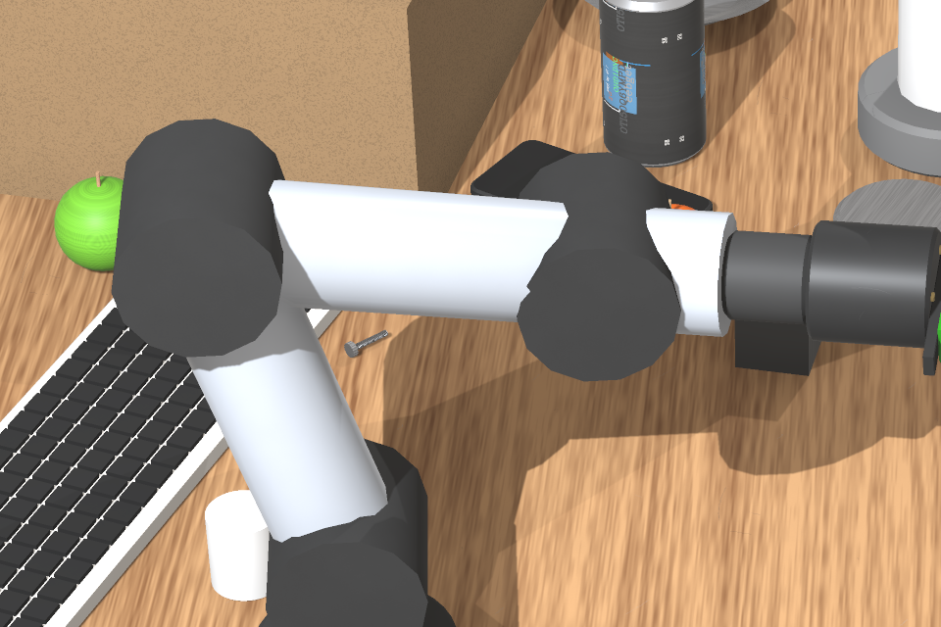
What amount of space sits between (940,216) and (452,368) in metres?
0.315

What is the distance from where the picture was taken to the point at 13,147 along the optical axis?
2742mm

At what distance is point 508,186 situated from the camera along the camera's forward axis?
273.1 centimetres

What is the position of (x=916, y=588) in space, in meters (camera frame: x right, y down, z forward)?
(0.246, 0.152, 2.391)

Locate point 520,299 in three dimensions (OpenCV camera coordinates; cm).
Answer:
(2.6, -0.7, 222.2)

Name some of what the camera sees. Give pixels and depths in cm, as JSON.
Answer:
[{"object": "bolt", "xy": [354, 347], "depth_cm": 259.3}]

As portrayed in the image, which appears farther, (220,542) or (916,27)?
(916,27)

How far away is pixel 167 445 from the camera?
98.76 inches

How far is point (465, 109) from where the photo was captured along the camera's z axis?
2760mm

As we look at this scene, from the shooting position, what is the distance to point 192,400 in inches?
100.02

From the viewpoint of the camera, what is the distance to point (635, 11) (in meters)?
2.688

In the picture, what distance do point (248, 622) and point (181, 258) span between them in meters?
0.332

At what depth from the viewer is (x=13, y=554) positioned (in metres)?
2.425

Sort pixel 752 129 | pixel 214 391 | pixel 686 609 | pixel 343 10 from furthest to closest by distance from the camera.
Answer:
pixel 752 129 > pixel 343 10 > pixel 686 609 > pixel 214 391

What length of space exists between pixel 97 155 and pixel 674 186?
365 mm

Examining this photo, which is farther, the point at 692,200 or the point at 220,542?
the point at 692,200

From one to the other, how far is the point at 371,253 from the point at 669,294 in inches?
6.30

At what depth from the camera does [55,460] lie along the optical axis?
2.500 m
